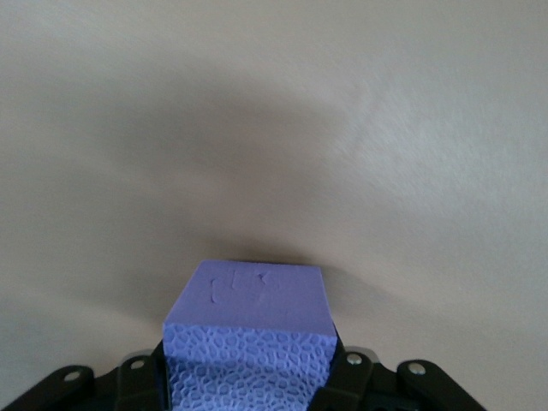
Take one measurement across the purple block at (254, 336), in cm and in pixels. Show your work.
Real span ≈ 5.9 cm
Opposite edges: (163, 336), (336, 336)
Apparent span = 336 - 163 = 173 px
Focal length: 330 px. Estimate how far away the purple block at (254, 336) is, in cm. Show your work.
Depth = focal length × real span / apparent span = 330 × 5.9 / 173 = 11.3 cm
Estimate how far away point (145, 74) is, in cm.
16.3
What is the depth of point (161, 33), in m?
0.158
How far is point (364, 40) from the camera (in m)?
0.154
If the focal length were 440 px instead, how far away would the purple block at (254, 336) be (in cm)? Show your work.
Depth = focal length × real span / apparent span = 440 × 5.9 / 173 = 15.0 cm
